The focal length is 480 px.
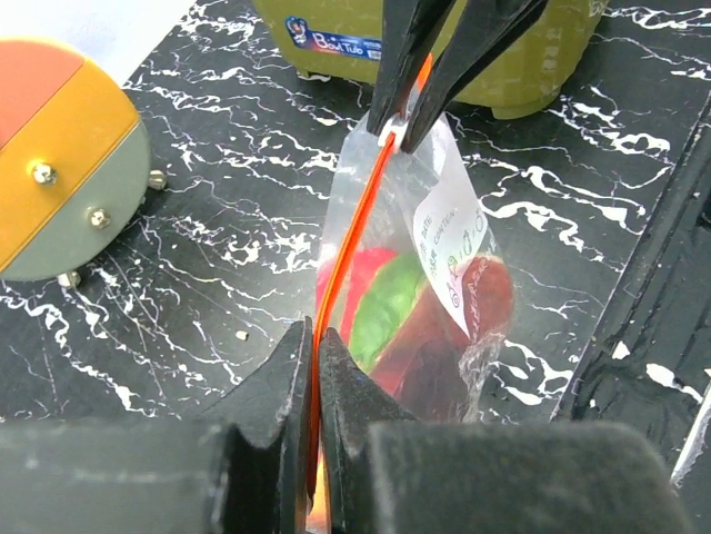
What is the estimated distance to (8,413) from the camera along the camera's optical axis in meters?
0.49

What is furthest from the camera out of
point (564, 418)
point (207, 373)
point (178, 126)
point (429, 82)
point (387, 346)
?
point (178, 126)

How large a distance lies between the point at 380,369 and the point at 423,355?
0.02 metres

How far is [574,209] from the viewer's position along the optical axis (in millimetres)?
433

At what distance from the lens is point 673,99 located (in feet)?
1.50

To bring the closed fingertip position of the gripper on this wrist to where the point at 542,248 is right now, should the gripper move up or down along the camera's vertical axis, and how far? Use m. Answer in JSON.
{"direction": "up", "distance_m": 0.036}

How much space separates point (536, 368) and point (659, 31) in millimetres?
368

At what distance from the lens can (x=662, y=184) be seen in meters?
0.42

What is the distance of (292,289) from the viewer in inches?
18.42

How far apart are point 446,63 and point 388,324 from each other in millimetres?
110

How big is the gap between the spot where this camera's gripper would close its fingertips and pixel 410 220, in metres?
0.10

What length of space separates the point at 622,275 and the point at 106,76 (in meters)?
0.50

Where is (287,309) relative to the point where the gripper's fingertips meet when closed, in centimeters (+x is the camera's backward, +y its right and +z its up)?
(-31.1, -5.4, -2.1)

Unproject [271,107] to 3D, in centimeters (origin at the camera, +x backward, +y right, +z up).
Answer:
(-59.0, -10.5, 19.7)

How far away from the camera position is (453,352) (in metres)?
0.24

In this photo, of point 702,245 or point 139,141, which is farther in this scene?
point 139,141

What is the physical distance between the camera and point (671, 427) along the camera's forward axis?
1.134 feet

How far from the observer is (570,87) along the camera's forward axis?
0.49m

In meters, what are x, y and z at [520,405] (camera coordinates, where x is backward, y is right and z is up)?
(-0.374, 0.125, -0.106)

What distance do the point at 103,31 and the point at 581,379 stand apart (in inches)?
29.41

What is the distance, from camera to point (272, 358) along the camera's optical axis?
0.360 feet

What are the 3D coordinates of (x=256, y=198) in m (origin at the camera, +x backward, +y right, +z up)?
(-0.532, -0.112, 0.076)

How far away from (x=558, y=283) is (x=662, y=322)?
7.8cm

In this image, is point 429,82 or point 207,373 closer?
point 429,82

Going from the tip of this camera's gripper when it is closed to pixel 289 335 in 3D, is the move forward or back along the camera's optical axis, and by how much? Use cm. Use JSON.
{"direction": "back", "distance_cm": 1.8}

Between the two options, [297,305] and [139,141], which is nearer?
[297,305]

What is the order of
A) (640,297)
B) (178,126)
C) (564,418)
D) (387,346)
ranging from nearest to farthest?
(387,346) < (564,418) < (640,297) < (178,126)
